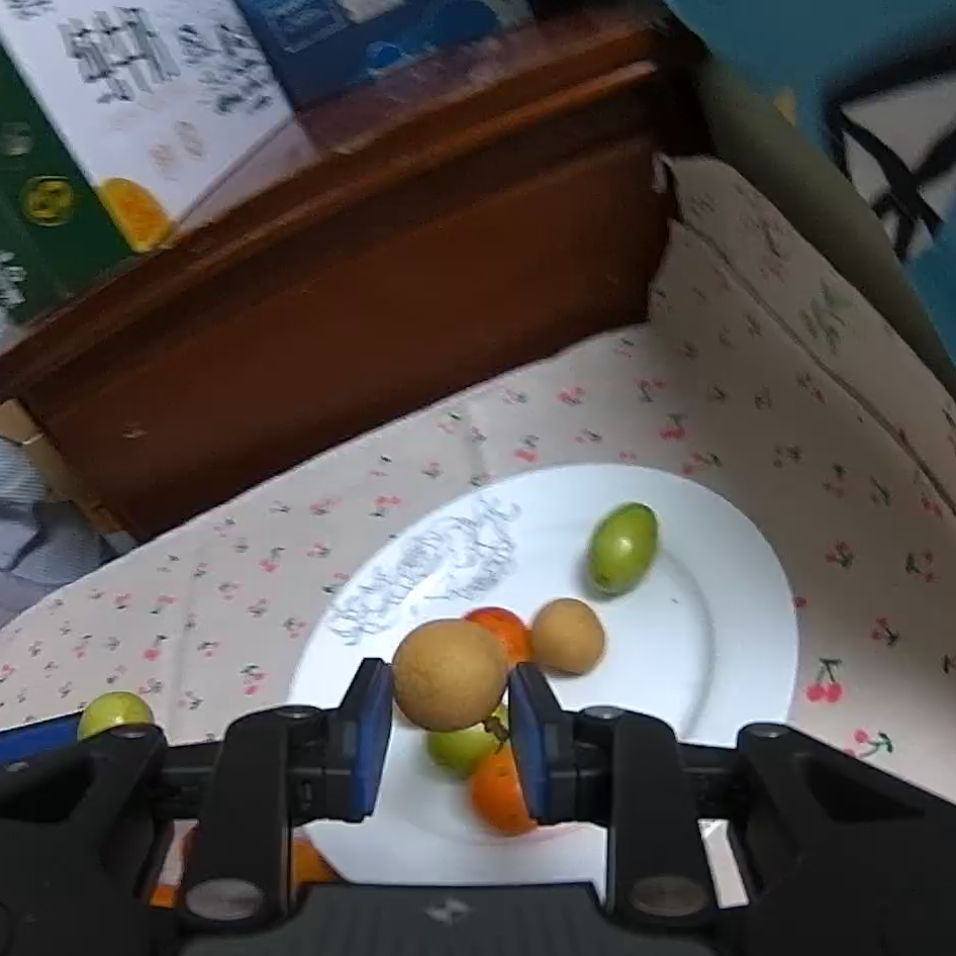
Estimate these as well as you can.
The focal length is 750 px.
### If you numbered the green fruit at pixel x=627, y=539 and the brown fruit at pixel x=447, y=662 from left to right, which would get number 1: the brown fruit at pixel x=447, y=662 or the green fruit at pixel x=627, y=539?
the brown fruit

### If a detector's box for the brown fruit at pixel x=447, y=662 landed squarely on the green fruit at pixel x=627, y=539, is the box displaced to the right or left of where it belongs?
right

